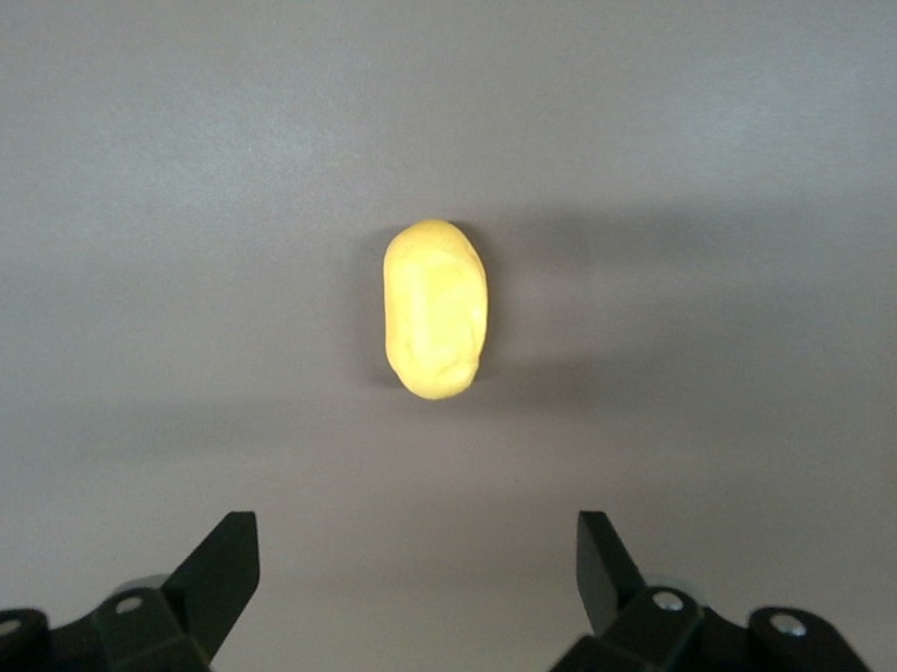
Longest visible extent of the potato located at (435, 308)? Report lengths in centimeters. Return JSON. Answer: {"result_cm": 9.2}
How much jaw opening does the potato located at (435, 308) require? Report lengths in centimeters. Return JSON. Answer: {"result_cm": 5.3}
